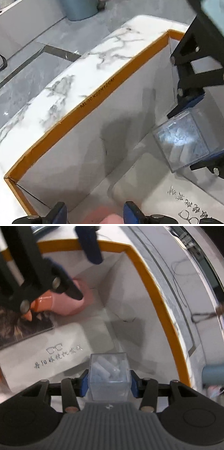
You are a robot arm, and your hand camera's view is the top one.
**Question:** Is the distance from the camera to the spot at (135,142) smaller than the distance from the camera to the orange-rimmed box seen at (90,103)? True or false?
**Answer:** False.

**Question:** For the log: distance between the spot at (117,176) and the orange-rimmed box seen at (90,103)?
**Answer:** About 9.1 centimeters.

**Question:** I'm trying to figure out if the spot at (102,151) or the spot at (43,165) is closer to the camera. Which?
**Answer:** The spot at (43,165).

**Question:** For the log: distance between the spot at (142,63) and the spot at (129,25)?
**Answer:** About 29.6 centimeters.

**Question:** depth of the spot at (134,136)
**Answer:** About 25.7 centimeters.

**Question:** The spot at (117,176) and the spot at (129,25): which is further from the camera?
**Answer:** The spot at (129,25).

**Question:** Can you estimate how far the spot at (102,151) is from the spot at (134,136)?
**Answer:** About 4.5 centimeters.

